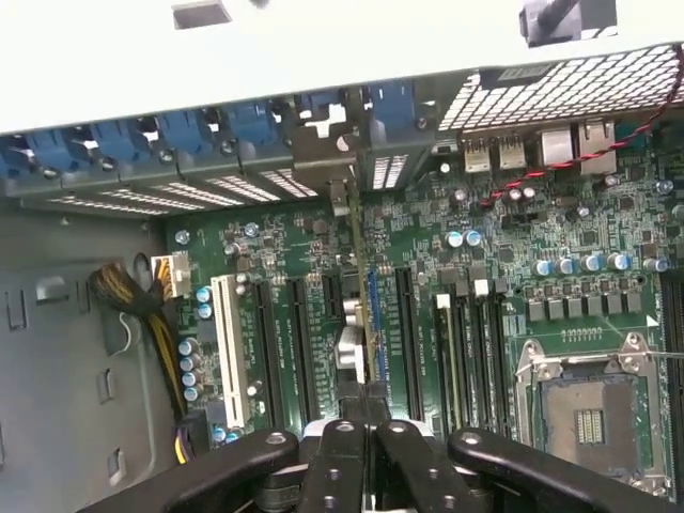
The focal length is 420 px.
Along the camera's viewing axis, the spot at (591, 432) is 23.3cm out.
From where the picture was taken, the spot at (623, 439) is about 23.2cm away.
From the lens, the spot at (316, 57) is about 8.9cm away.
The distance from the camera to the spot at (188, 374) is 24.2cm.
Measured in 3D, the distance from the spot at (188, 374) to the spot at (383, 28) is 21.5cm.
